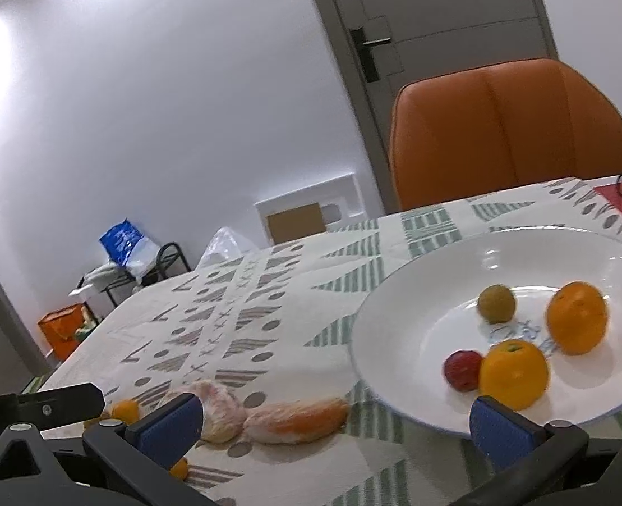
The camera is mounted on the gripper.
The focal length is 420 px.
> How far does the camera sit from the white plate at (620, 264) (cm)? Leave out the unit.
22.4
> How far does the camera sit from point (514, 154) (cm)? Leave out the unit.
70.4
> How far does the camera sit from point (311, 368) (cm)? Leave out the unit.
29.5
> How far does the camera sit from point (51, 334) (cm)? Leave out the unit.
227.7
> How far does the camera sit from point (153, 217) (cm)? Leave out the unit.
197.3
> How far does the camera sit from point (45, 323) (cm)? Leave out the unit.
225.1
